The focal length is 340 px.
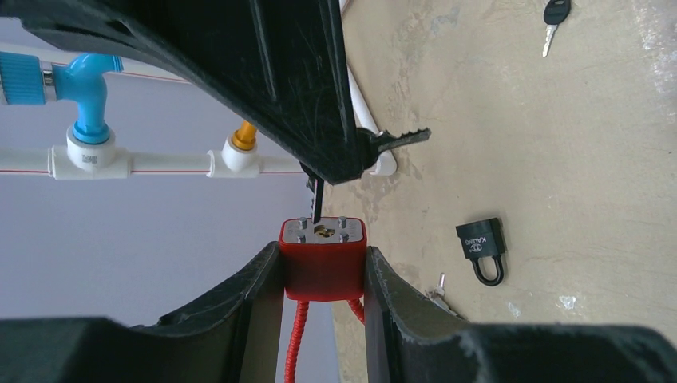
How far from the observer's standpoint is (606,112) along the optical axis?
0.36m

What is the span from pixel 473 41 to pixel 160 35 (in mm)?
482

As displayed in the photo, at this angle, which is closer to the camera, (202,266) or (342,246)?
(342,246)

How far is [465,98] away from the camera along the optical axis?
49.5cm

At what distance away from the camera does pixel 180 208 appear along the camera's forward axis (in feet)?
2.28

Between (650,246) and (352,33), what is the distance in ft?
2.01

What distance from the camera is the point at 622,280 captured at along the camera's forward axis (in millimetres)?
349

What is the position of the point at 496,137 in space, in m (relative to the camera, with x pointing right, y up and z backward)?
(0.205, 0.076, -0.458)

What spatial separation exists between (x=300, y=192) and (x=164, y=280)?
1.169 ft

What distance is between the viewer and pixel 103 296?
0.60 meters

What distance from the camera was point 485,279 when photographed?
46.4 centimetres

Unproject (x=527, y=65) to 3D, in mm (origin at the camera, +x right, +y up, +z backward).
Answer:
(227, 161, -422)

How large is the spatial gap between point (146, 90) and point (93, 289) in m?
0.40

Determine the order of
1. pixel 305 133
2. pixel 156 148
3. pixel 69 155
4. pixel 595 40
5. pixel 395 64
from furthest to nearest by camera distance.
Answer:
pixel 156 148 > pixel 395 64 > pixel 595 40 > pixel 69 155 > pixel 305 133

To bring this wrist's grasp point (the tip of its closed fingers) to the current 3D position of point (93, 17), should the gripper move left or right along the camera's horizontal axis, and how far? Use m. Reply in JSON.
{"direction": "left", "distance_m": 0.061}

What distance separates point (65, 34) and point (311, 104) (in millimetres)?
86

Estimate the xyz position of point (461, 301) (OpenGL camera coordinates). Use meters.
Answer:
(0.175, -0.159, -0.508)

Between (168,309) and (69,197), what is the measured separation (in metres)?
0.27

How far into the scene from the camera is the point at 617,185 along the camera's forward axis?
350 mm

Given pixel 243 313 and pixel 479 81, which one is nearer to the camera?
pixel 243 313

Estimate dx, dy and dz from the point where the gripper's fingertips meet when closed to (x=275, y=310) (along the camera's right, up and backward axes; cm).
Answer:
(-1.5, -1.4, 3.5)

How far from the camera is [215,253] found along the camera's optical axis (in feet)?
2.35

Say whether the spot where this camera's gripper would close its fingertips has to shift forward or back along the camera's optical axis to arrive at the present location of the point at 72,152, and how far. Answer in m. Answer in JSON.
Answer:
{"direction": "forward", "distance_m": 0.172}

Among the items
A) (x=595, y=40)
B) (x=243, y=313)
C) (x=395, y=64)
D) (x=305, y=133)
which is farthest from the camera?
(x=395, y=64)

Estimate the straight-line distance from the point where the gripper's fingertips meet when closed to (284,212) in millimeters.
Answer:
690

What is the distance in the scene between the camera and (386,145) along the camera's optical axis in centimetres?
12.1

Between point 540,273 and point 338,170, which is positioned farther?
point 540,273
